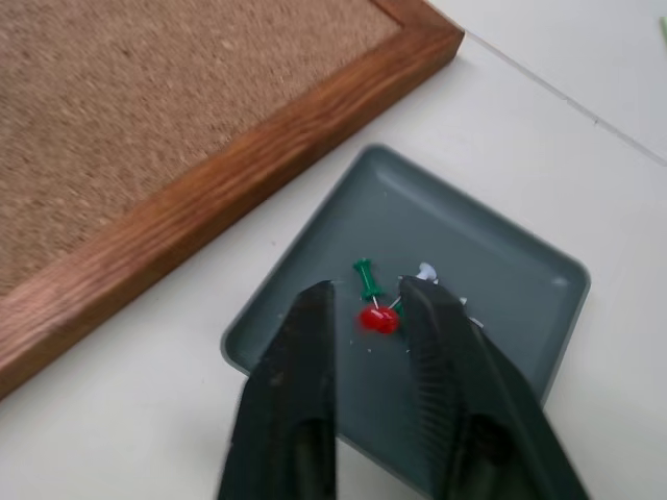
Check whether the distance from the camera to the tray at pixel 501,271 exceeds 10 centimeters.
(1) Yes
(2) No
1
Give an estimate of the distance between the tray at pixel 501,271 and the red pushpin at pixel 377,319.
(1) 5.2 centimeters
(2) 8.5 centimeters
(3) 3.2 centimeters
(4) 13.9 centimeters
1
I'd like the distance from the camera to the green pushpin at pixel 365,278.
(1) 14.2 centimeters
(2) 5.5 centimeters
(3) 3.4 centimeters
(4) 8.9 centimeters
1
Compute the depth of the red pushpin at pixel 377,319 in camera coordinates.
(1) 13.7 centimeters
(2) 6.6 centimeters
1
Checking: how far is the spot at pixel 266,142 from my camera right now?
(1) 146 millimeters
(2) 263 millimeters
1
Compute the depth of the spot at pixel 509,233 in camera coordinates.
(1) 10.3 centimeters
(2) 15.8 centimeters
2
